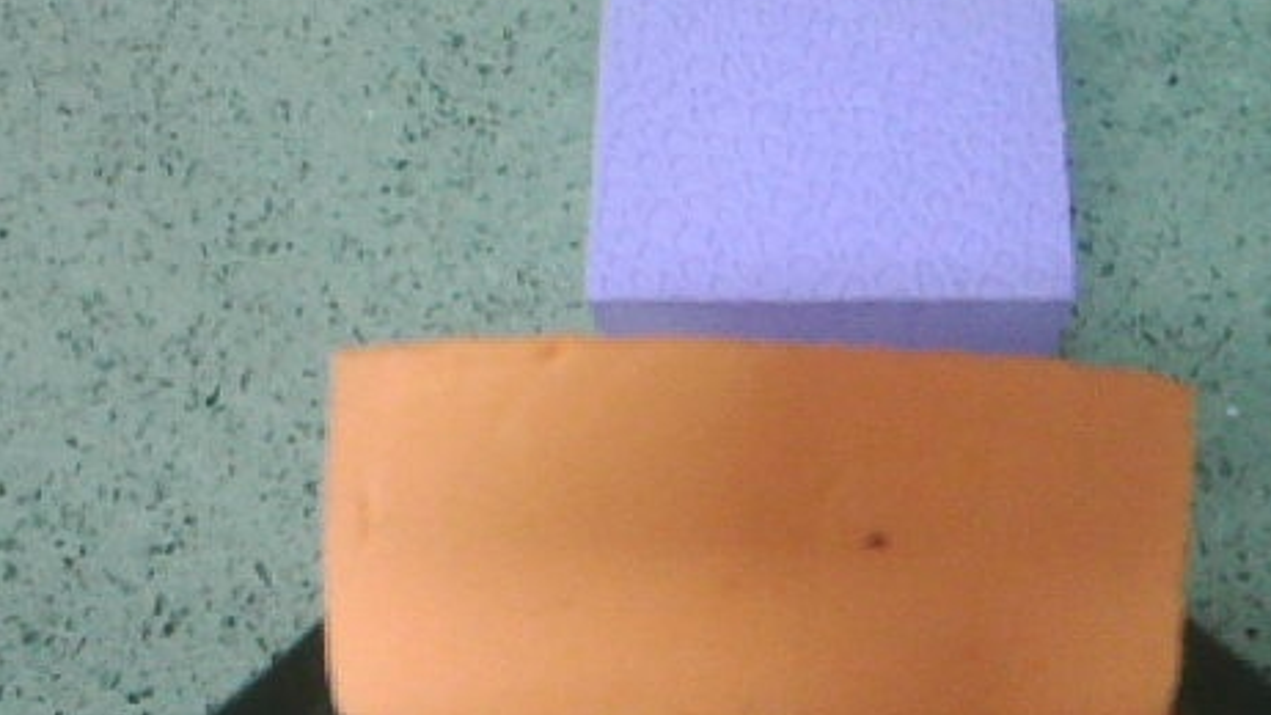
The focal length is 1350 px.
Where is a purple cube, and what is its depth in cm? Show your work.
Location: (832, 147)
Edge pixels: (598, 122), (1063, 122)
Span in the image = 1063 - 598 = 465 px
Physical span ≈ 6.0 cm
Distance from the camera = focal length · physical span / span in the image = 1350 · 6.0 / 465 = 17.4 cm
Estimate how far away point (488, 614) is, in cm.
8.4
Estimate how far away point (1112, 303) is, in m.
0.224
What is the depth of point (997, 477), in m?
0.086
